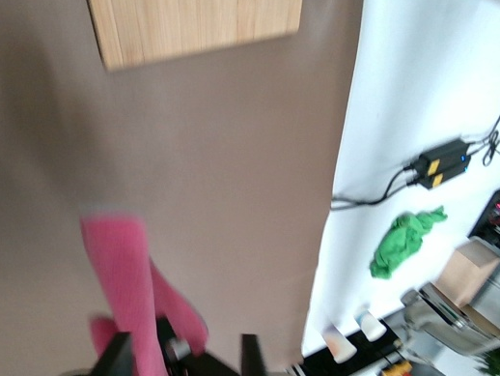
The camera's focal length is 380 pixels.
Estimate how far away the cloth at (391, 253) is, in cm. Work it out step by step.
True span ≈ 22.6 cm
Edges: (372, 276), (426, 212)
Span in the image = √((426 - 372)² + (276 - 212)²) = 84 px
Distance from the camera = focal length · true span / span in the image = 380 · 22.6 / 84 = 102.2 cm
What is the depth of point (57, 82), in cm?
39.0
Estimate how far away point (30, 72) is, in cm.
37.3
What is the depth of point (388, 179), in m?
0.786
